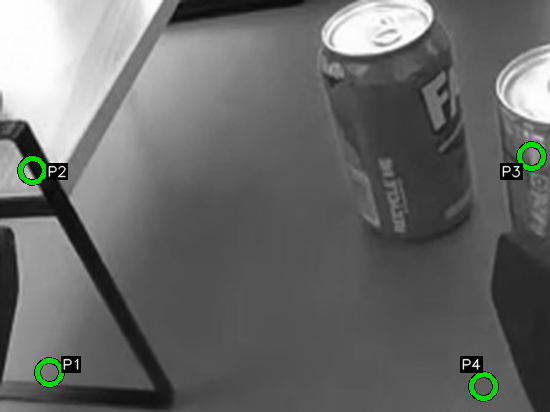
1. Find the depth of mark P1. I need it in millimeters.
444
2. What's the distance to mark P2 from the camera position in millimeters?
300
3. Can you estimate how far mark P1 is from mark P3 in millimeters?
286
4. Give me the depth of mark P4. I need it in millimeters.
375
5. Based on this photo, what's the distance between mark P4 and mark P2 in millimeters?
223
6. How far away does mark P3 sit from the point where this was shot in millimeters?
304
